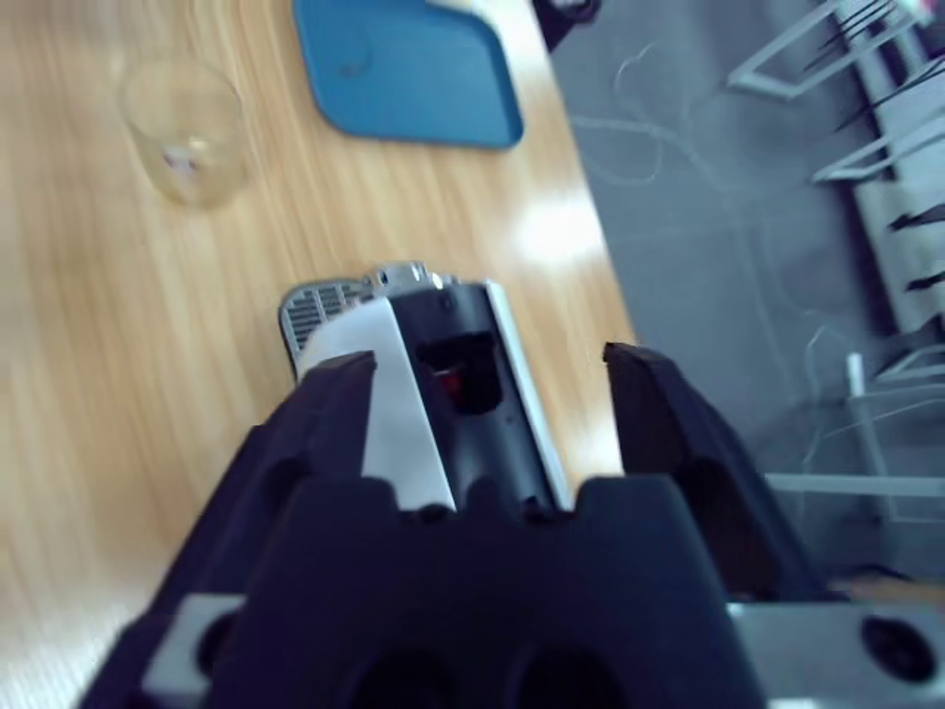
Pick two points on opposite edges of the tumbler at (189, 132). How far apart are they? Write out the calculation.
Physical size ≈ 13.0 cm
Endpoints: (164, 58), (214, 206)
Apparent size = sqrt((214 - 164)^2 + (206 - 58)^2) = 156 px
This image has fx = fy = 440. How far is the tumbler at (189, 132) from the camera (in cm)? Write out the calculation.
Distance from the camera = focal length * physical size / apparent size = 440 * 13.0 / 156 = 36.7 cm
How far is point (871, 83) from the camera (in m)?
2.839
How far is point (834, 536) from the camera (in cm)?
214.8
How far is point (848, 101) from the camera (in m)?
3.221
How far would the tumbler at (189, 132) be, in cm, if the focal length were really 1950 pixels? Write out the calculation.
Distance from the camera = focal length * physical size / apparent size = 1950 * 13.0 / 156 = 162.5 cm
